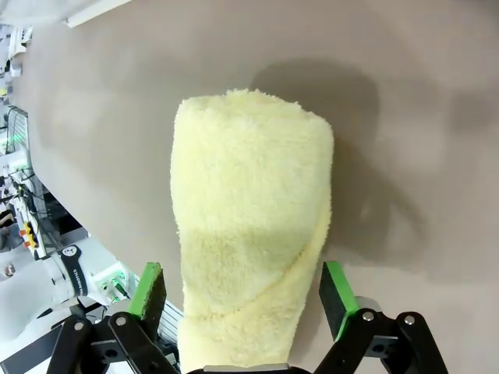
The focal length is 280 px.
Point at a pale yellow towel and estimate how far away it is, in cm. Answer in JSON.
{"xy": [250, 226], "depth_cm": 11.2}
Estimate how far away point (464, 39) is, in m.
0.092
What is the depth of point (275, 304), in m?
0.126
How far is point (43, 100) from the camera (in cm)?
41.5
